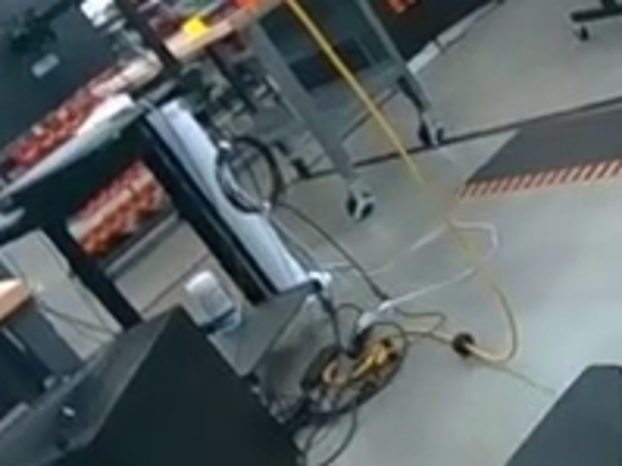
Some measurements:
How far off is pixel <357, 301> from whoever took this picture? I need it in meters. Leave out the unit. Answer: 3.61
How much farther into the scene does pixel <589, 145> lie than pixel <145, 329>? I need it in meters. Leave out the unit. Answer: 0.77
How far is pixel <301, 455> away from pixel <479, 39>? I need it in meters. Leave out the unit. Answer: 3.30
In terms of distance to the camera, which is greater: pixel <301, 455> or pixel <479, 39>? Answer: pixel <479, 39>
